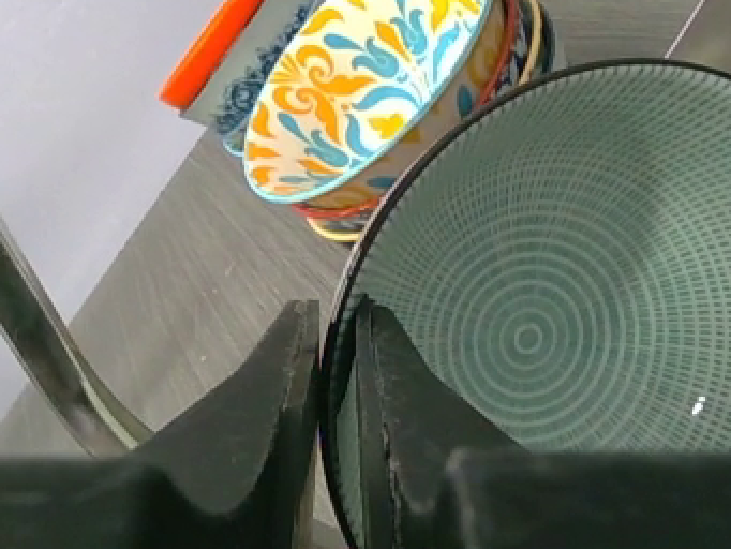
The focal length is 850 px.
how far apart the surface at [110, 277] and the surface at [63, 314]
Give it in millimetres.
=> ~99mm
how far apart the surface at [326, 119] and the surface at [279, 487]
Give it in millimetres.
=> ~287mm
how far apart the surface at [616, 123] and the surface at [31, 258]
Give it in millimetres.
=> ~731mm
